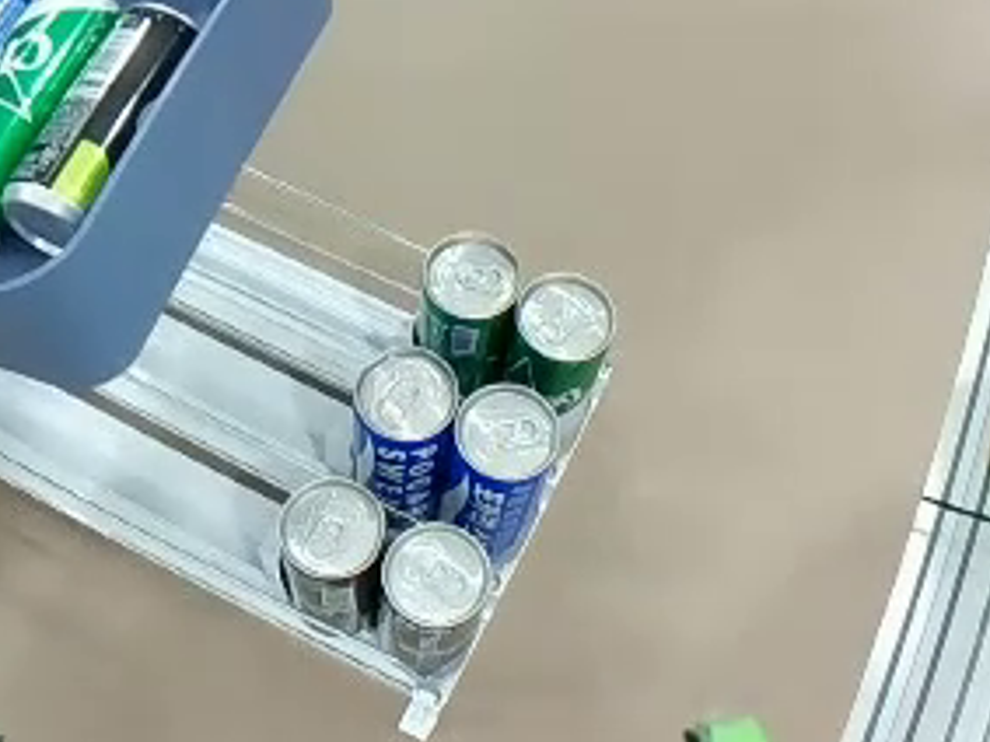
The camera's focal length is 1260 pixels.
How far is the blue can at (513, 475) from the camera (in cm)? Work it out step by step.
Physical size ≈ 4.6 cm
Edges: (455, 457), (545, 486)
Size in pixels = √((545 − 455)² + (486 − 457)²) = 95 px
Distance = focal length × physical size / size in pixels = 1260 × 4.6 / 95 = 61.0 cm
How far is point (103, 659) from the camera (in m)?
0.692
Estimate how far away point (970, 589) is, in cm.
85.1
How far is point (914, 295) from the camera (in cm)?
80.8
